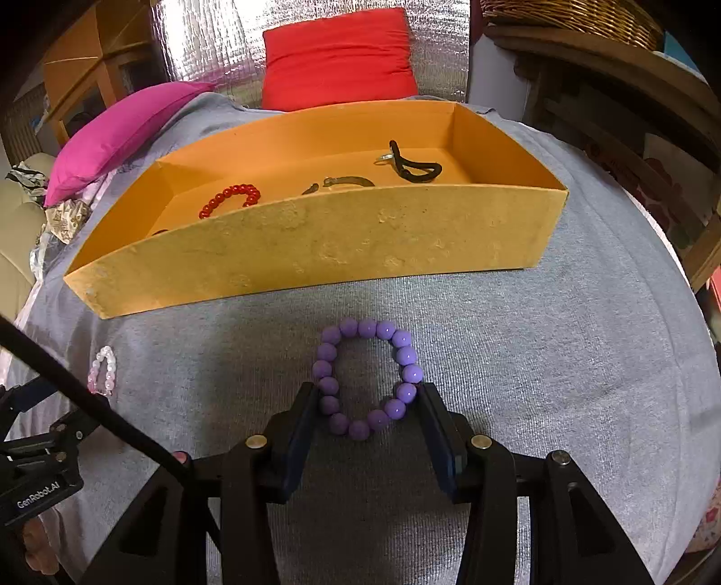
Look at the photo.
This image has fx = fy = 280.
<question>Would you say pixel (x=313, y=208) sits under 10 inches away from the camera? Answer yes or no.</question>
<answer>yes</answer>
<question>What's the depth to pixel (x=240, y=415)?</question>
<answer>~4.8 inches</answer>
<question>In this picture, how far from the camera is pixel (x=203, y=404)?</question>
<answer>~4.9 inches</answer>
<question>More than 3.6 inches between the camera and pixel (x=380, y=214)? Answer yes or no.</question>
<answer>yes</answer>
